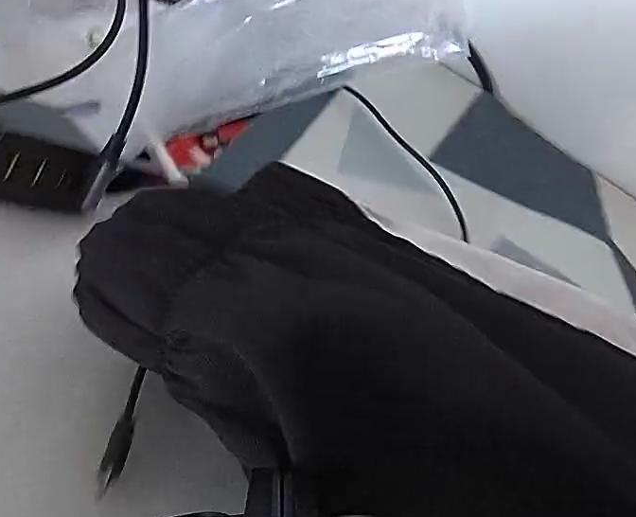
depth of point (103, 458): 19.2 centimetres
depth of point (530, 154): 38.2 centimetres
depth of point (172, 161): 30.3 centimetres
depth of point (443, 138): 36.4 centimetres
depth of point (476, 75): 39.9 centimetres
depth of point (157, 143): 30.7 centimetres
